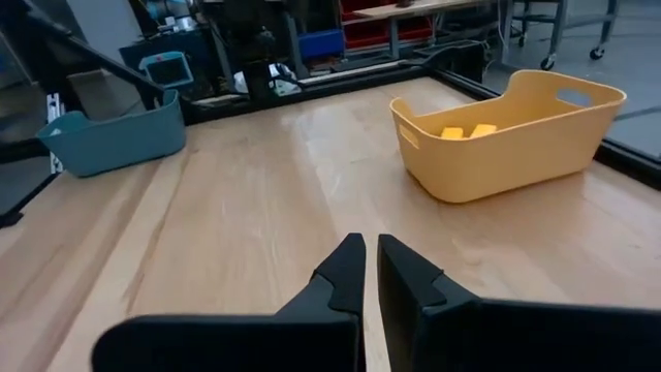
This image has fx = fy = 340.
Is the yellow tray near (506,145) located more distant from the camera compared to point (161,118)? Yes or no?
No
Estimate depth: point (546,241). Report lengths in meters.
It's 0.274 meters away.
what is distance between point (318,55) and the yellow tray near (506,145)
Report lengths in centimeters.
About 350.8 centimeters apart.
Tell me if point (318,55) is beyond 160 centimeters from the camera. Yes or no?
Yes
